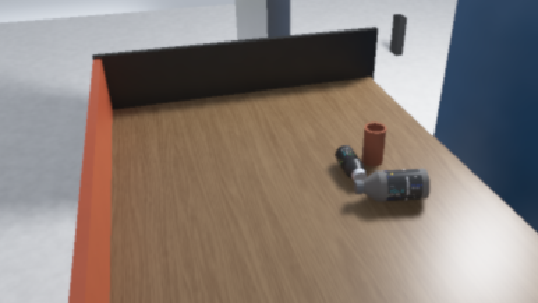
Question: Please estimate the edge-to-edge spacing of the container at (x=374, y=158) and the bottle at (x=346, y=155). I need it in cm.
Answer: 1.9 cm

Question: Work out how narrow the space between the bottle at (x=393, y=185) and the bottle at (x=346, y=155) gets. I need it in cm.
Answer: 2.1 cm

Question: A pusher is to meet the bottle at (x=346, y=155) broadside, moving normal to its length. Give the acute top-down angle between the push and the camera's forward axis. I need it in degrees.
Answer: 77 deg

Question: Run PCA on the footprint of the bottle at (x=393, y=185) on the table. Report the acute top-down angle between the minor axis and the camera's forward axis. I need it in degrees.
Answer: 3 deg

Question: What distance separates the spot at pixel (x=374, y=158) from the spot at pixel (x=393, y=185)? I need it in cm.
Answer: 14.7 cm

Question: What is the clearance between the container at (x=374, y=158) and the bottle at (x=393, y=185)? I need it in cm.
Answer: 8.7 cm

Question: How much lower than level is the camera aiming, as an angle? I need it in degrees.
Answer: 32 deg

